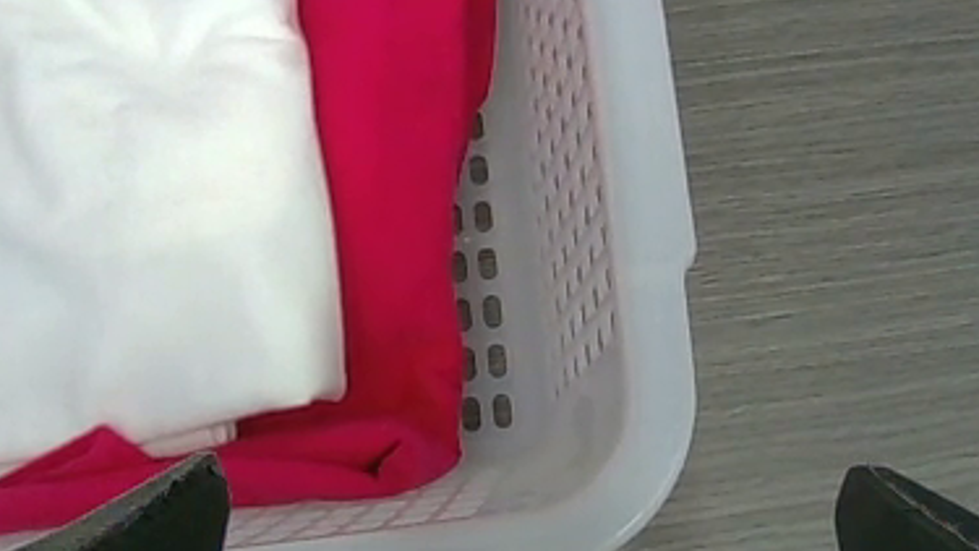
Left or right: which lateral move takes the gripper toward the white cloth at 30,197? left
Which way, left or right, should the white cloth at 30,197 be dragged across the image to reach the white basket at 575,246? right
Does a 20 centimetres forward stroke of the gripper leave the fingertips short of the white basket at 575,246? Return a boolean. false
